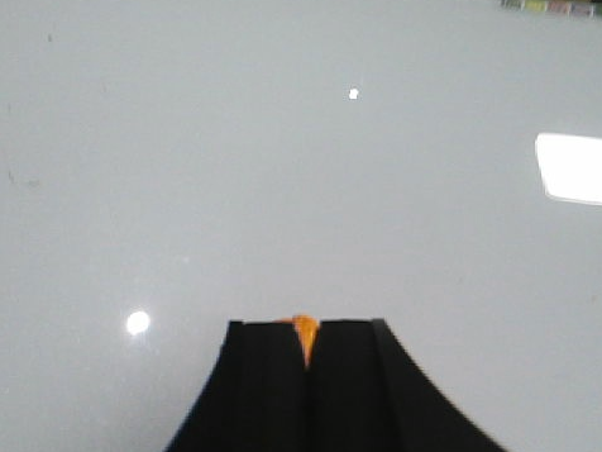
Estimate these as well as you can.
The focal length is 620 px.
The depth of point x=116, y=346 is 0.43 metres.
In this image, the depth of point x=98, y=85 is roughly 0.61 metres.
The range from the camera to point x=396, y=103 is 0.62 metres.
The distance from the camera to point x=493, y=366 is 0.43 metres.
